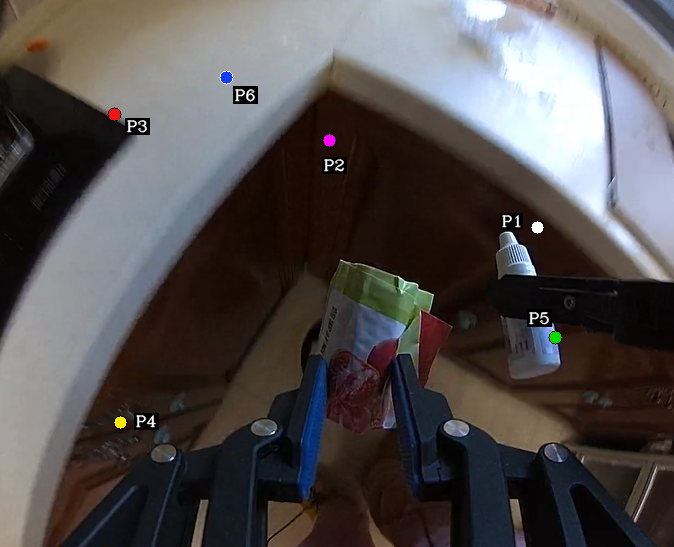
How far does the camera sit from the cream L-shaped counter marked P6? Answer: roughly 21.8 centimeters
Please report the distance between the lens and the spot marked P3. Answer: roughly 19.9 centimeters
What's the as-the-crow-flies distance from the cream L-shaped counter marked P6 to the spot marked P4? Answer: roughly 33.8 centimeters
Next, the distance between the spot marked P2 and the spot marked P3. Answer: roughly 23.4 centimeters
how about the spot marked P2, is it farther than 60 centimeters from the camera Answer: no
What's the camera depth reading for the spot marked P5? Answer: roughly 13.4 centimeters
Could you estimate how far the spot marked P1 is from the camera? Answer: roughly 28.1 centimeters
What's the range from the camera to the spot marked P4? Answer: roughly 26.7 centimeters
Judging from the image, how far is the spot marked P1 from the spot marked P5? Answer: roughly 18.8 centimeters
